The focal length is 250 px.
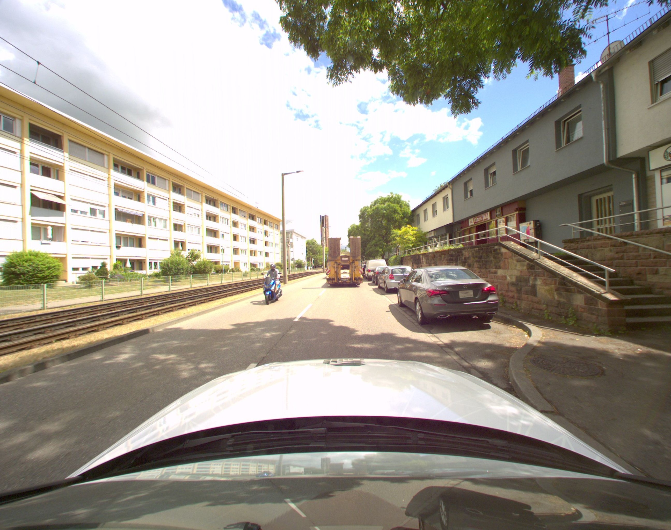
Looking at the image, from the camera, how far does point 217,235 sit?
43265 millimetres

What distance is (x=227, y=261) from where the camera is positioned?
45.8 meters

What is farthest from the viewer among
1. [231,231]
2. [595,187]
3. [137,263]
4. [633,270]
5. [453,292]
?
[231,231]

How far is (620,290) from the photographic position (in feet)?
18.1

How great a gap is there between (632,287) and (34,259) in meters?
28.9

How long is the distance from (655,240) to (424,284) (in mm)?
4812

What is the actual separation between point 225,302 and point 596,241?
1307 centimetres

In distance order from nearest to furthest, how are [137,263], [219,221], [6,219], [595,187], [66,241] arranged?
[595,187] → [6,219] → [66,241] → [137,263] → [219,221]

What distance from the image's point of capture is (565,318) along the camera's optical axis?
206 inches

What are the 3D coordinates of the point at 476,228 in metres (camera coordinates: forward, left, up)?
(17.39, -9.44, 2.39)

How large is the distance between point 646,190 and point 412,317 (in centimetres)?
887

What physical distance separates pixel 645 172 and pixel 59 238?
37.2m

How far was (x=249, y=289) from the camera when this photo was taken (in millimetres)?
18101

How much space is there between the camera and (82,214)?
26200 millimetres

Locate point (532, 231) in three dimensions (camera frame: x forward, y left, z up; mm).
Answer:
(12319, -9423, 1562)

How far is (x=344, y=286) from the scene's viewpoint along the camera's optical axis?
60.0 ft

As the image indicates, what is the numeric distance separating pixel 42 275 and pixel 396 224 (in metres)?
29.6

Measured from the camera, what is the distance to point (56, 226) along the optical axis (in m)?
22.0

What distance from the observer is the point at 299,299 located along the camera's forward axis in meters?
11.7

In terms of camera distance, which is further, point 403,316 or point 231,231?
point 231,231

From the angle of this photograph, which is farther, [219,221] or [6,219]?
[219,221]

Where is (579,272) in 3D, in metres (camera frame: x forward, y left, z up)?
(6.22, -5.93, -0.23)

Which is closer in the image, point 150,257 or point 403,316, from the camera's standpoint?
point 403,316
